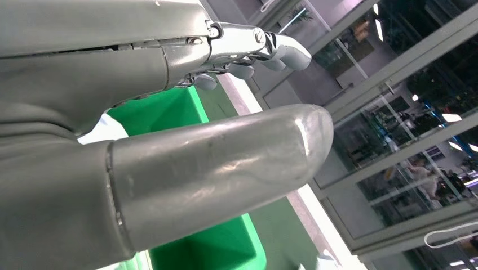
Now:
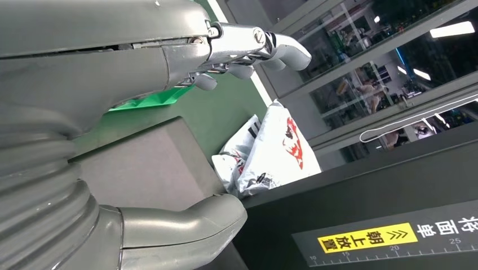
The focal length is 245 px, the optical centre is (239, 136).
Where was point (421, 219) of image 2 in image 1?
out of view
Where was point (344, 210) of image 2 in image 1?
out of view
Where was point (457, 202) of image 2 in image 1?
out of view
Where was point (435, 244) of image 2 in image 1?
out of view
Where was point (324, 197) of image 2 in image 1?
out of view
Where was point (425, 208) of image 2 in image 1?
out of view
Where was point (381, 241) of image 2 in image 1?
out of view
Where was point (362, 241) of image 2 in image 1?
out of view
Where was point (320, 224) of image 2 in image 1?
out of view
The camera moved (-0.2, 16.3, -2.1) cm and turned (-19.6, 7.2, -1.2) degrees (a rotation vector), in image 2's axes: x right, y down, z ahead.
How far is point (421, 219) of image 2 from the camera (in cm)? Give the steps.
In image 1: out of view, so can't triangulate
Depth by eye ≈ 21.7 cm
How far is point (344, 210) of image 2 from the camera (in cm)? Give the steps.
In image 1: out of view, so can't triangulate
Depth by eye ≈ 24.6 cm
